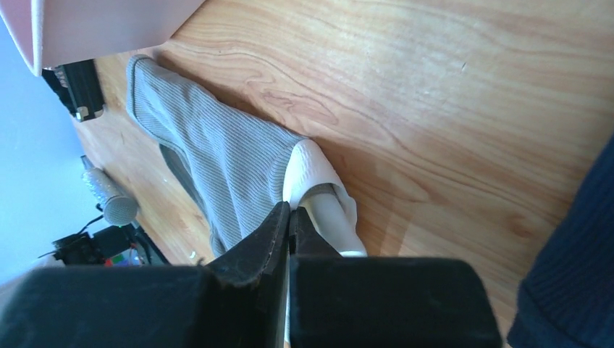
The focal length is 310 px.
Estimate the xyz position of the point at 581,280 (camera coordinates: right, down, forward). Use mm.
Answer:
(74, 29, 83)

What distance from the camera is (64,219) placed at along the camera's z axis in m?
0.865

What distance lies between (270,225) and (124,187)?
0.552 metres

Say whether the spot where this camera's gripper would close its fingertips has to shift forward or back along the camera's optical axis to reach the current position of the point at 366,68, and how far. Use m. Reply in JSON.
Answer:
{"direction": "back", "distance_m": 0.028}

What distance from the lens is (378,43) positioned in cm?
11.4

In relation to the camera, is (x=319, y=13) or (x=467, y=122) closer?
(x=467, y=122)

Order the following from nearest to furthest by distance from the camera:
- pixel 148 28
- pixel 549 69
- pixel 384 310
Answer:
1. pixel 384 310
2. pixel 549 69
3. pixel 148 28

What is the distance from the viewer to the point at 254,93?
18.0cm

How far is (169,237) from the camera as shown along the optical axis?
1.505 feet

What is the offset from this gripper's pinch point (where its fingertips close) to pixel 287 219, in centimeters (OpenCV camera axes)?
(0.0, 0.0, -3.0)

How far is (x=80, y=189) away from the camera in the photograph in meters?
0.862

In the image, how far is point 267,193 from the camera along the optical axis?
0.190 meters

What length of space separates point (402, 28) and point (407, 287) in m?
0.098

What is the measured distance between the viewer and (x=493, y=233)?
0.110 metres

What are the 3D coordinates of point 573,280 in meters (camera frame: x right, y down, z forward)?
(0.074, 0.030, 0.084)

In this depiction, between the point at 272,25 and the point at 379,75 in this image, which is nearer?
the point at 379,75

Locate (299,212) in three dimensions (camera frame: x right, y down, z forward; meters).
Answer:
(-0.002, 0.016, 0.127)

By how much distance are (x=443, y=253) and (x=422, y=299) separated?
110 mm

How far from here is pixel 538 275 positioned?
9.4 centimetres

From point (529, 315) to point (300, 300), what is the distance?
3.75 inches

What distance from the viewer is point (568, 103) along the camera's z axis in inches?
3.24

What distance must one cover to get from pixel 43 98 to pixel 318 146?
834 mm

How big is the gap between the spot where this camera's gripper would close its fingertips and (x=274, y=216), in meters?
0.029

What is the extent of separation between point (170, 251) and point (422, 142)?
18.45 inches

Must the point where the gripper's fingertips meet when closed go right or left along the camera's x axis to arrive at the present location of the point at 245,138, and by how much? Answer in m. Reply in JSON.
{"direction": "left", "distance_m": 0.029}

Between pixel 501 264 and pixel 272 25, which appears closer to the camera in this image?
pixel 501 264

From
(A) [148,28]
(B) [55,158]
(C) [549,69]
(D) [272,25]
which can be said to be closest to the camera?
(C) [549,69]
